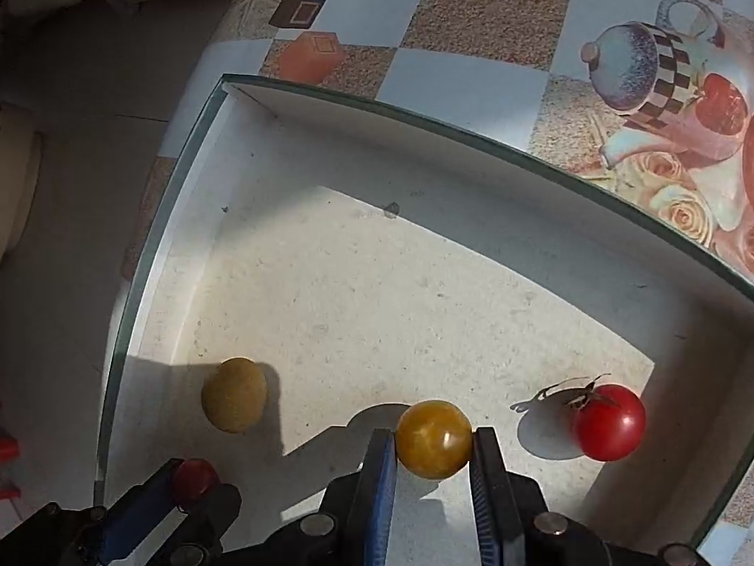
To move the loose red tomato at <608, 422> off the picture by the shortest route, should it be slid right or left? Right
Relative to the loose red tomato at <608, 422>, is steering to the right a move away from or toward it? Toward
